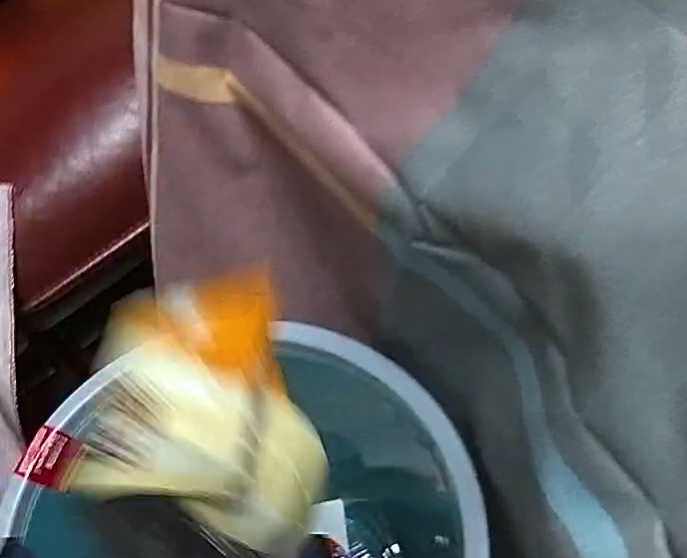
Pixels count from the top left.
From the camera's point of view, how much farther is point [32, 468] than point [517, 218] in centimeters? 10.2 cm.
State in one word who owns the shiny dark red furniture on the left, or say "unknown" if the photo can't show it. Unknown
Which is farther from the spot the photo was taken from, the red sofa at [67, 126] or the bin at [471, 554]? The red sofa.
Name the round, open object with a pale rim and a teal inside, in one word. Bin
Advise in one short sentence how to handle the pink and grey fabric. Lift it gently by an edge so it doesn't snag or drag on nearby things.
